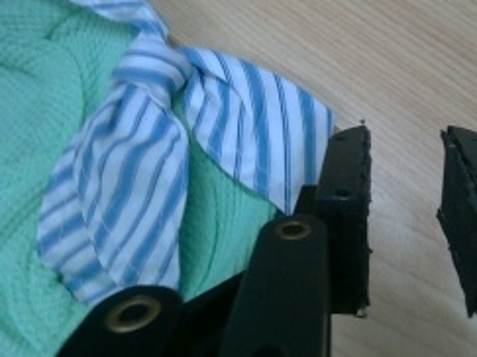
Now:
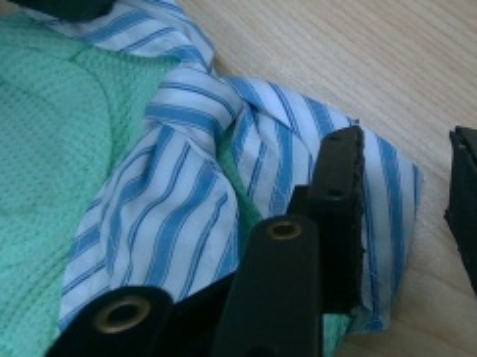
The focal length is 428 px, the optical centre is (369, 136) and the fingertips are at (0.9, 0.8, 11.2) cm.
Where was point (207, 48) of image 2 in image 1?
[164, 26]
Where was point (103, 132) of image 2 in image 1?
[76, 94]
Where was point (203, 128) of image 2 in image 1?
[161, 85]
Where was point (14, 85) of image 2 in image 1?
out of view
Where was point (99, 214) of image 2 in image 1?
[72, 155]
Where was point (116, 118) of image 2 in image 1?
[87, 84]
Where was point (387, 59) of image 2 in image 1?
[313, 37]
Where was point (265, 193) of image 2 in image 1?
[206, 131]
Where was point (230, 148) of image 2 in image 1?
[181, 101]
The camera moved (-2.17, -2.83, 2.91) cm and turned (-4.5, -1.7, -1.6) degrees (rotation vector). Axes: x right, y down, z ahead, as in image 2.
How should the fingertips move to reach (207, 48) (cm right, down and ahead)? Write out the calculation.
Match in image 1: (164, 26)
Lens distortion: small
With the camera's turn undone = (164, 26) rotated by (4.5, 1.7, 1.6) degrees = (178, -14)
Parallax in y = -14 - 48 = -62 px
Pixels from centre = -14 - 136 = -150 px
Depth = (focal length × move down - pixels from centre × move ahead) / parallax = (428 × (-2.83) - (-150) × 2.91) / (-62) = (-1211.24 - (-436.5)) / (-62) = -774.74 / (-62) = 12.5 cm
Right of the camera = (x - centre x) × depth / focal length = (207 - 369) × 12.5 / 428 = -4.7 cm
Down from the camera = (y - centre y) × depth / focal length = (48 - 136) × 12.5 / 428 = -2.6 cm
Offset = (right, down, depth) - fingertips = (-4.7, -2.6, 12.5) - (0.9, 0.8, 11.2) = (-5.6, -3.4, 1.3) cm
Between the fingers? no
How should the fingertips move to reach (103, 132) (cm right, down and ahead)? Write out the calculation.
Match in image 1: (76, 94)
Lens distortion: small
With the camera's turn undone = (76, 94) rotated by (4.5, 1.7, 1.6) degrees = (93, 53)
Parallax in y = 53 - 132 = -79 px
Pixels from centre = 53 - 136 = -83 px
Depth = (focal length × move down - pixels from centre × move ahead) / parallax = (428 × (-2.83) - (-83) × 2.91) / (-79) = (-1211.24 - (-241.53)) / (-79) = -969.71 / (-79) = 12.3 cm
Right of the camera = (x - centre x) × depth / focal length = (103 - 369) × 12.3 / 428 = -7.6 cm
Down from the camera = (y - centre y) × depth / focal length = (132 - 136) × 12.3 / 428 = -0.1 cm
Offset = (right, down, depth) - fingertips = (-7.6, -0.1, 12.3) - (0.9, 0.8, 11.2) = (-8.5, -0.9, 1.1) cm
Between the fingers? no
